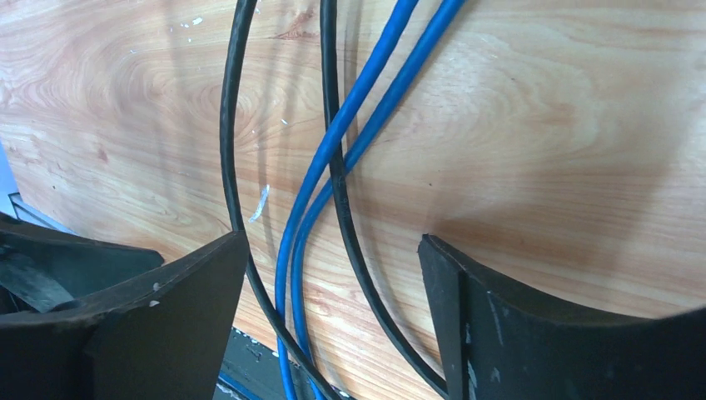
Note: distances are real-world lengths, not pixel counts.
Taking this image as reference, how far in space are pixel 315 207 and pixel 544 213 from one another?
10.0 cm

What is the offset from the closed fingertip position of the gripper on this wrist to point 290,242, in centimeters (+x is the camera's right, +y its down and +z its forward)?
(-2.6, 0.6, 4.3)

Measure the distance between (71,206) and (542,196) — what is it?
49.6cm

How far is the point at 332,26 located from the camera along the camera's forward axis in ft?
0.457

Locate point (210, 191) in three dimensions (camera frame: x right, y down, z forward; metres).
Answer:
(-0.092, -0.004, 0.236)

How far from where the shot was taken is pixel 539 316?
65 millimetres

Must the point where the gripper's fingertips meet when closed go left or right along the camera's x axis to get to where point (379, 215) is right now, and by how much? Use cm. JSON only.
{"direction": "right", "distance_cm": 1.9}

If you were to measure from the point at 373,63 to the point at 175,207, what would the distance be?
0.688 feet

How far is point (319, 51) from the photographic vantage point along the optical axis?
15.4 cm

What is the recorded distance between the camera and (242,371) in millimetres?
287

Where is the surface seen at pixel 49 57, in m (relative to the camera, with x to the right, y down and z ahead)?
(-0.275, -0.129, 0.324)

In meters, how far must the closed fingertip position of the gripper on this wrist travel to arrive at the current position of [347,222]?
0.014

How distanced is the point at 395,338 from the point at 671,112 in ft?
0.432

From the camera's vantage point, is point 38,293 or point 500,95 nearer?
point 500,95

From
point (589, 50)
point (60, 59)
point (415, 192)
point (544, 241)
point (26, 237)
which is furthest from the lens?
point (60, 59)

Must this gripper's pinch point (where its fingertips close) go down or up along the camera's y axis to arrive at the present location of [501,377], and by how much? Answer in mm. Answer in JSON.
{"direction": "down", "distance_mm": 19}

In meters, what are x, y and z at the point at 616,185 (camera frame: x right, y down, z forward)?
(0.081, -0.004, 0.107)

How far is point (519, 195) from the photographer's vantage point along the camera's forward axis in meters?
0.124

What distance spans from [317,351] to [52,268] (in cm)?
16.4

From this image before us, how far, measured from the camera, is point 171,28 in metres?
0.209

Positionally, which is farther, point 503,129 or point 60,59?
point 60,59

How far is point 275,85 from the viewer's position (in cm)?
17.5

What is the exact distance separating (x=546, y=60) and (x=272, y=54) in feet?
0.387

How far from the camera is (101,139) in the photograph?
1.025 feet

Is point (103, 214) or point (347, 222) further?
point (103, 214)

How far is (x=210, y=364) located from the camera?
0.105m

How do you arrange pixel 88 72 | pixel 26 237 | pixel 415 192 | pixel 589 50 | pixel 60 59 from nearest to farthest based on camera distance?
pixel 589 50
pixel 415 192
pixel 26 237
pixel 88 72
pixel 60 59
